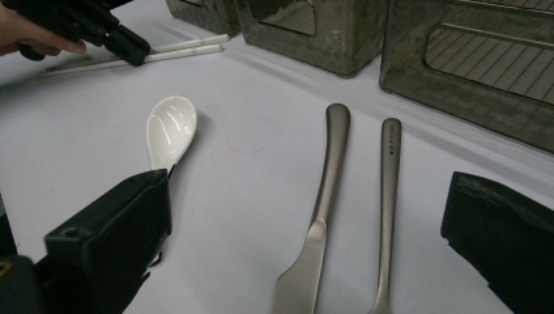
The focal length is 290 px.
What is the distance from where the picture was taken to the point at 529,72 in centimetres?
21.6

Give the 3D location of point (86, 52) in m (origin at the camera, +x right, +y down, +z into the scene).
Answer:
(-0.262, -0.143, 0.389)

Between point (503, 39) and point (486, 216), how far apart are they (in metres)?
0.126

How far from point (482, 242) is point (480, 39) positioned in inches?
10.01

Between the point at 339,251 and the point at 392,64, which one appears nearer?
the point at 339,251

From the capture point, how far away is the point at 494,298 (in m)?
0.125

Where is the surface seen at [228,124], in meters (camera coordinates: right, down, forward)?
(-0.040, -0.027, 0.236)

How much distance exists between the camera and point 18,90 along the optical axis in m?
0.351

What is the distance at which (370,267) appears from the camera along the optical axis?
14.2cm

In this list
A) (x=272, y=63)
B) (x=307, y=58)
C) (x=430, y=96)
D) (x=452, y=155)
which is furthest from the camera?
(x=272, y=63)

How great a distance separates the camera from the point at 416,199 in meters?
0.163

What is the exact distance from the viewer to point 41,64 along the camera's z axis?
0.394 metres

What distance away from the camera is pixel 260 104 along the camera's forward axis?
247 mm

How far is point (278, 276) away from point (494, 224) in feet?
0.339

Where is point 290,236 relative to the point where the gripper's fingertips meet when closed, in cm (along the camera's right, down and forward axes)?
(-0.1, 3.8, 4.9)

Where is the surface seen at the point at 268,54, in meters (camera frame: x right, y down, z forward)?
(-0.009, -0.109, 0.302)

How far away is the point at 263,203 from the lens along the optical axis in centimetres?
17.9

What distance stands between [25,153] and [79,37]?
0.130 meters

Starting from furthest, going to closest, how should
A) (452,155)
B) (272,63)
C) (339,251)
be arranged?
(272,63) → (452,155) → (339,251)

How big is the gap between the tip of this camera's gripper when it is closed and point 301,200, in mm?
66

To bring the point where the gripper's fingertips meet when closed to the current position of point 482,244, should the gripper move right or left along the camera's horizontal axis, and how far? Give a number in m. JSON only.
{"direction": "right", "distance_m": 0.047}

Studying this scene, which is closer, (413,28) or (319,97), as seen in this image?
(413,28)

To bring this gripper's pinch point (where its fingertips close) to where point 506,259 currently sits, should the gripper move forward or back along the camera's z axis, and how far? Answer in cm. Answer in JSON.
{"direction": "back", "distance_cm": 4.3}

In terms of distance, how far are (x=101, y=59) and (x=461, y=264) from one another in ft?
1.385

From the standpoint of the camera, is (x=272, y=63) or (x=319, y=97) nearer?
(x=319, y=97)

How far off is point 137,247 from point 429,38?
7.75 inches

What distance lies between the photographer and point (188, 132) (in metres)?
0.220
